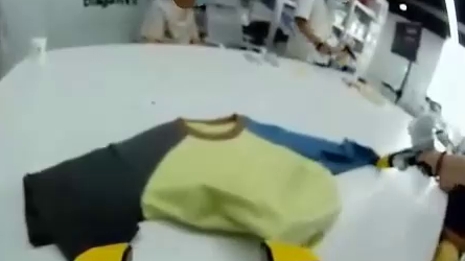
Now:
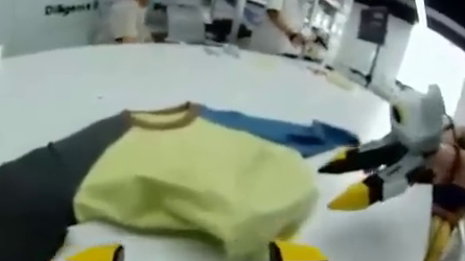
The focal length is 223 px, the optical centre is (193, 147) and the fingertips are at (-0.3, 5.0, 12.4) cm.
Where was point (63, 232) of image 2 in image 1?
[133, 227]
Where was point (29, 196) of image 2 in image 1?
[93, 195]
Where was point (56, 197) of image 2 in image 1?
[124, 196]
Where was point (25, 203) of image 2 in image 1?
[89, 201]
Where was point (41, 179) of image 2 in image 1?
[103, 178]
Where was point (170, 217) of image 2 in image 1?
[227, 221]
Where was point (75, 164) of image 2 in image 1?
[138, 166]
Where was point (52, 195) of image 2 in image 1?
[119, 194]
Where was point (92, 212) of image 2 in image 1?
[158, 211]
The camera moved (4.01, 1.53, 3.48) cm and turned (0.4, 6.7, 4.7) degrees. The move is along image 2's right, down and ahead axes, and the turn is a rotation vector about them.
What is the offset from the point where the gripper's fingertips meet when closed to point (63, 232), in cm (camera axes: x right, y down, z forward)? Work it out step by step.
Same point in image 1: (133, 227)
Lens distortion: too large to triangulate
Depth by eye ≈ 19.4 cm
Right of the camera ≈ -13.9 cm
Down from the camera ≈ 9.0 cm
From the fingertips = (right, down, depth) - fingertips = (-13.9, 9.0, 19.4) - (-0.3, 5.0, 12.4) = (-13.6, 4.0, 7.0) cm
Between the fingers? no
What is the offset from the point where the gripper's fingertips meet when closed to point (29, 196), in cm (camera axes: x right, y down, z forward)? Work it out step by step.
Same point in image 1: (93, 195)
Lens distortion: too large to triangulate
Depth by eye ≈ 21.5 cm
Right of the camera ≈ -20.3 cm
Down from the camera ≈ 6.1 cm
From the fingertips = (right, down, depth) - fingertips = (-20.3, 6.1, 21.5) - (-0.3, 5.0, 12.4) = (-20.0, 1.1, 9.1) cm
Between the fingers? no
